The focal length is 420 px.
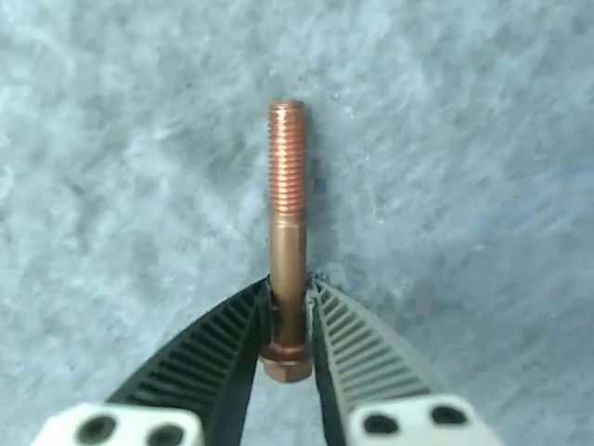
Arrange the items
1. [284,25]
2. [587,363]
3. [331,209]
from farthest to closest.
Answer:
[587,363] > [331,209] > [284,25]

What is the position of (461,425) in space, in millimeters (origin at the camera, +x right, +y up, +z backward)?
(28, -35, -72)

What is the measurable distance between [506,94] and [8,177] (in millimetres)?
134

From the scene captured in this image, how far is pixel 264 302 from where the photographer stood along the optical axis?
11.7 cm

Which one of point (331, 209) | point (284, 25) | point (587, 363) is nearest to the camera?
point (284, 25)

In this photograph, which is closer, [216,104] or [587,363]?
[216,104]

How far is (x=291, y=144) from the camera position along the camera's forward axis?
0.347 feet

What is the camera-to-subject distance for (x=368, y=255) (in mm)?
127

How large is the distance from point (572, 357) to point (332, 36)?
134mm

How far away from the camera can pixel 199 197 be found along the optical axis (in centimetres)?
11.9

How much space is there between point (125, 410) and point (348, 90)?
3.31 inches

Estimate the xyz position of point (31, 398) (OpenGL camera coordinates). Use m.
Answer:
(-0.102, -0.067, -0.161)

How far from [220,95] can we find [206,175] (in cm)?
2.2

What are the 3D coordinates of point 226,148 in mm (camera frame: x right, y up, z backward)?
(-19, 20, -112)

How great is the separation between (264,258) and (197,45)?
62 mm

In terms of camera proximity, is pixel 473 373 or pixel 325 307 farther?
pixel 473 373

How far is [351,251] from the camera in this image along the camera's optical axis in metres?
0.126

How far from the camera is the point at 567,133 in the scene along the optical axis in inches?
4.26

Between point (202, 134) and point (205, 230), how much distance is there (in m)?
0.029

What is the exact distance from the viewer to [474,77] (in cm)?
10.2

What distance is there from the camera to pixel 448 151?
11.1 cm

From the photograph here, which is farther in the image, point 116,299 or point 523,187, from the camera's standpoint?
point 116,299

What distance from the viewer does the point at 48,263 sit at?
131 mm
